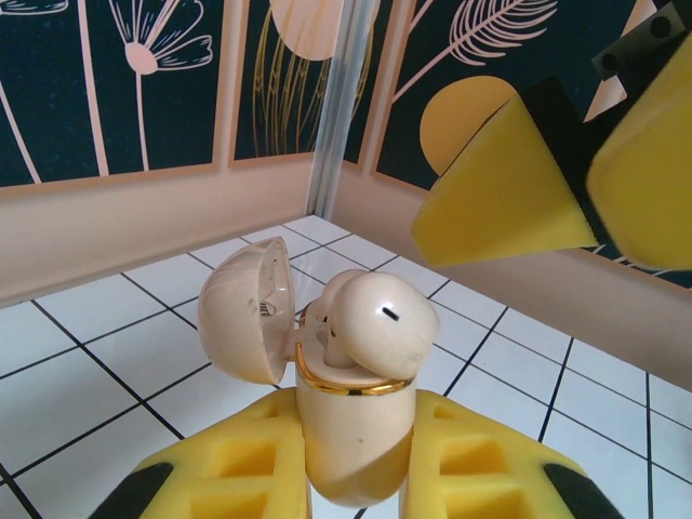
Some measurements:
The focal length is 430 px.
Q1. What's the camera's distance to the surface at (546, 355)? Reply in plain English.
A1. Close to 22.6 inches.

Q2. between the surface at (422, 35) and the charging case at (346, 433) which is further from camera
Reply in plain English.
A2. Farther: the surface at (422, 35)

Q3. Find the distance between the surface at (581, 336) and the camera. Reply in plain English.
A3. Roughly 27.0 inches from the viewpoint.

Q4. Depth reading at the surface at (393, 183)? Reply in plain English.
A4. It's about 31.8 inches away.

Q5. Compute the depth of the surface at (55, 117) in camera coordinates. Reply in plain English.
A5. Somewhere near 17.5 inches.

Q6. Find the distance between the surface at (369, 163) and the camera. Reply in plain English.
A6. It's roughly 32.5 inches from the lens.

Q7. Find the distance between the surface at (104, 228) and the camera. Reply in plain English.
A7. 21.2 inches.

